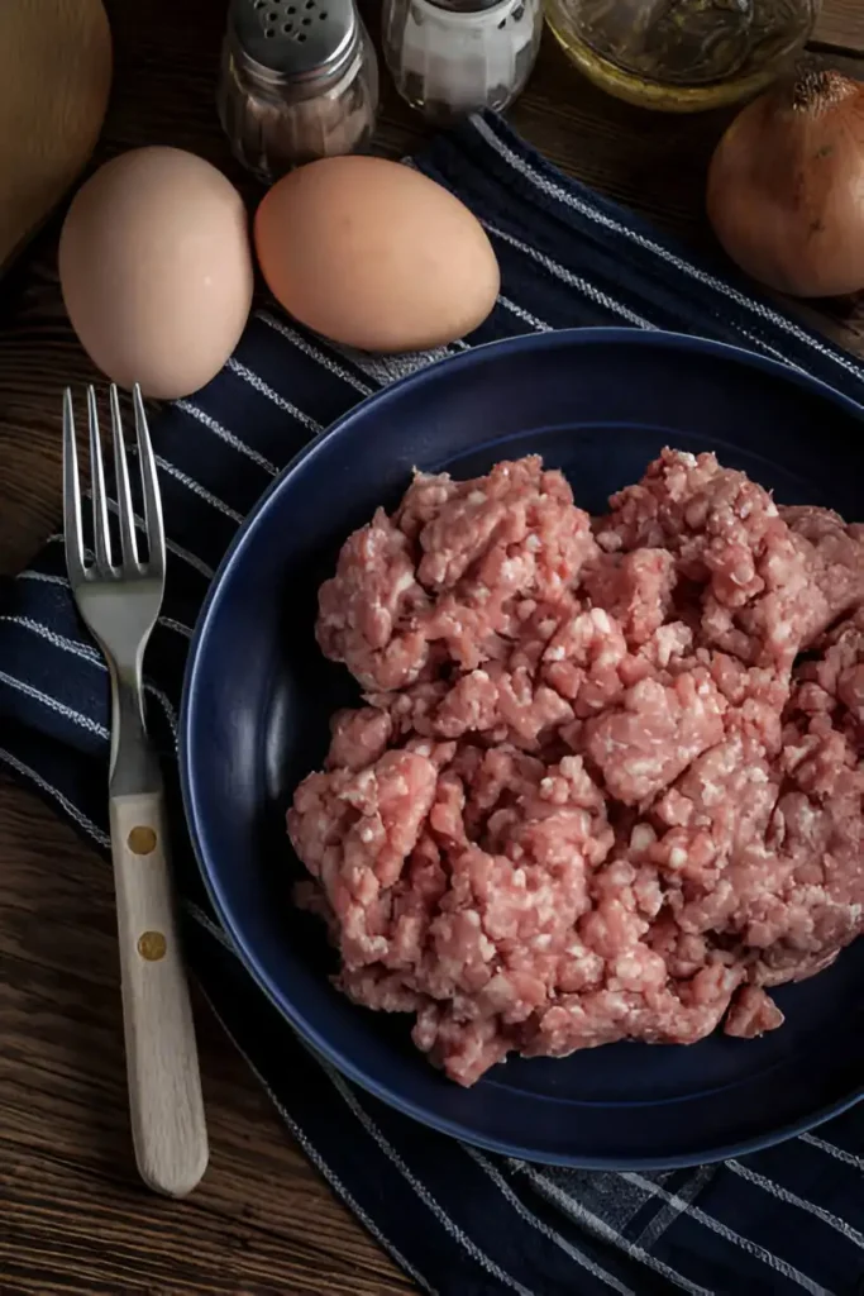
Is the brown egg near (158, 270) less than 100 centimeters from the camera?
Yes

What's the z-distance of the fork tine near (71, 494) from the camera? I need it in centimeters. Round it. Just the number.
49

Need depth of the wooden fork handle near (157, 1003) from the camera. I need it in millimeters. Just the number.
459

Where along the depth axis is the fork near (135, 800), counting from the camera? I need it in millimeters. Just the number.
471

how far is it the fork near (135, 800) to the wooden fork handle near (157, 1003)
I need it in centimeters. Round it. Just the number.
5

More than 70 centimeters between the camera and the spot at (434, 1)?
No

